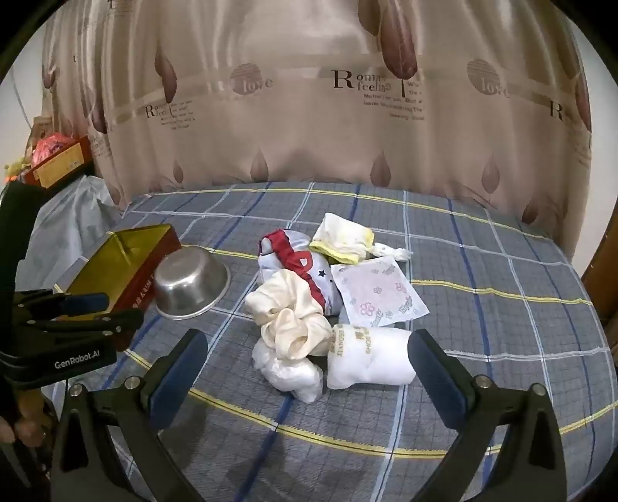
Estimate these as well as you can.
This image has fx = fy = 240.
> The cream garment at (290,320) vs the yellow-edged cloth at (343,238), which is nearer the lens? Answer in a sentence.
The cream garment at (290,320) and the yellow-edged cloth at (343,238) differ in depth, and the closer of them is the cream garment.
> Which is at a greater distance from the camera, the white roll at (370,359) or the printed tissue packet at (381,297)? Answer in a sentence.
Measured from the camera, the farther of the white roll at (370,359) and the printed tissue packet at (381,297) is the printed tissue packet.
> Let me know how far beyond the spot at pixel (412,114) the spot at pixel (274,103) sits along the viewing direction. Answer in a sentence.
Compared with the spot at pixel (412,114), the spot at pixel (274,103) is farther from the lens by 62 mm.
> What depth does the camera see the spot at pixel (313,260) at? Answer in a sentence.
The z-distance from the camera to the spot at pixel (313,260) is 279 mm.
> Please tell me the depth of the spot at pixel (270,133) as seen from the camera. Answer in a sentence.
The distance from the camera to the spot at pixel (270,133) is 476 mm.
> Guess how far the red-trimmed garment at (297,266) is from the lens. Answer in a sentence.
From the viewpoint of this photo, the red-trimmed garment at (297,266) is 265 mm away.
